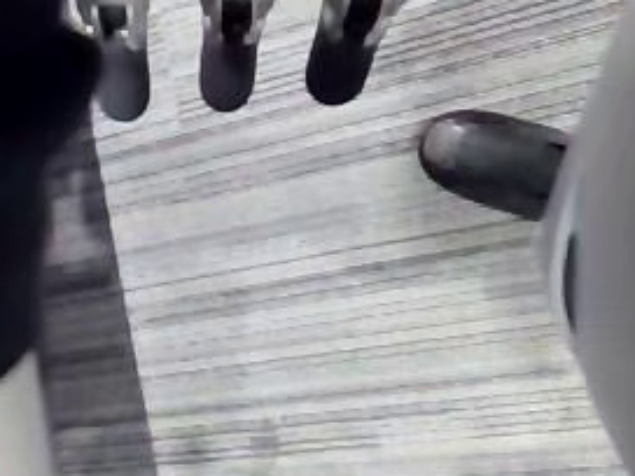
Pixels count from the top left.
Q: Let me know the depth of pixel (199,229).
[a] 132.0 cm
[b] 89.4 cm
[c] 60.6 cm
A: [c] 60.6 cm
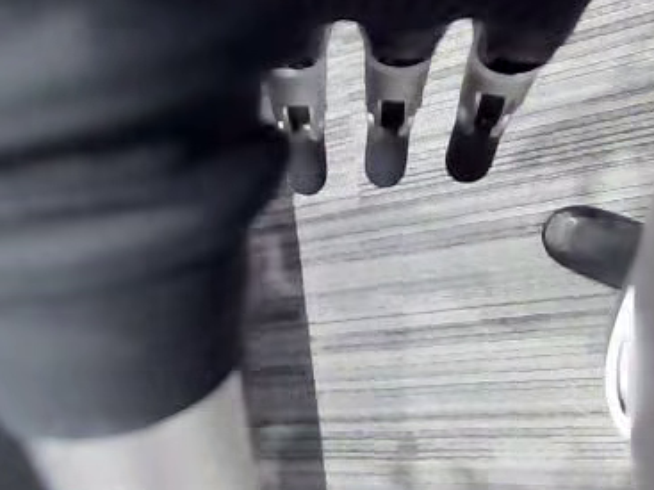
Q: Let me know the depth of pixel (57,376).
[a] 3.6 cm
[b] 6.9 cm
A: [b] 6.9 cm
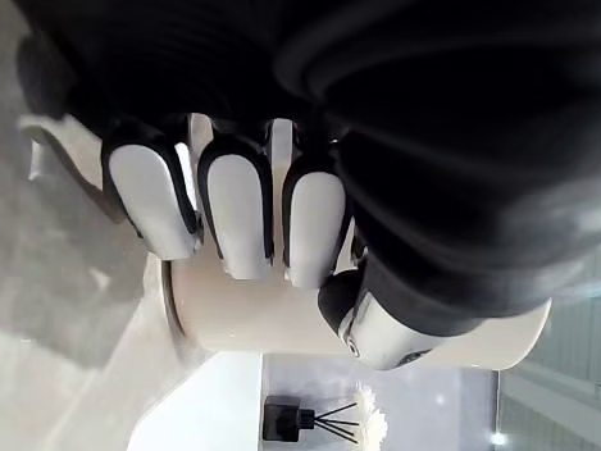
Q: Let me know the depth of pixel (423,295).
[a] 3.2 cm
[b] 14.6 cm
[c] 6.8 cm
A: [c] 6.8 cm
